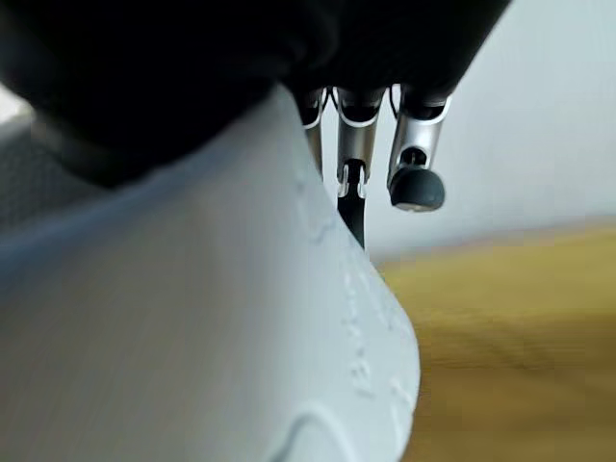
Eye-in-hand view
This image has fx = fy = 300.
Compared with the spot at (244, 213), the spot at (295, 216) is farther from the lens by 0.9in.
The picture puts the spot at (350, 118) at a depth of 4.9in.
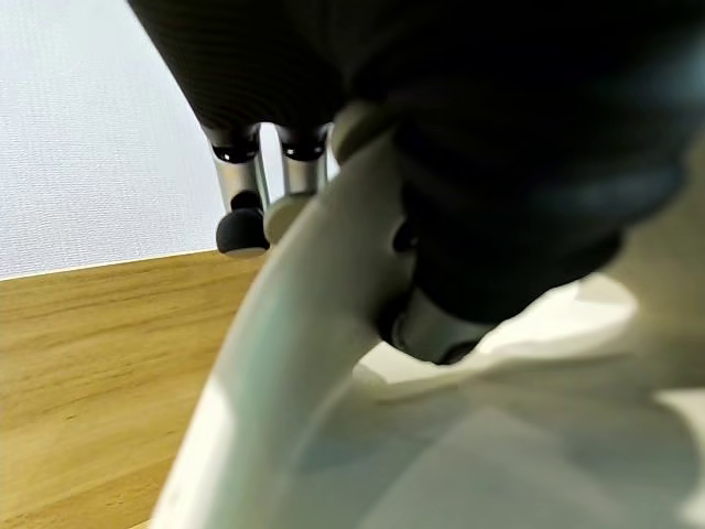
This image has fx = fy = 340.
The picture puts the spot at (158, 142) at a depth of 4.9in.
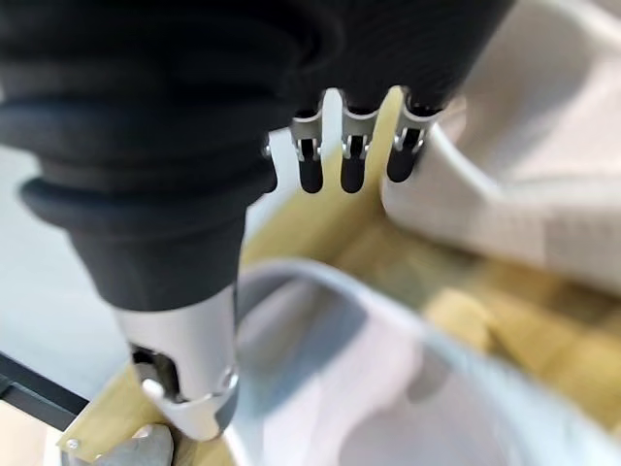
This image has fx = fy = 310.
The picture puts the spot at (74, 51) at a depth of 1.6in.
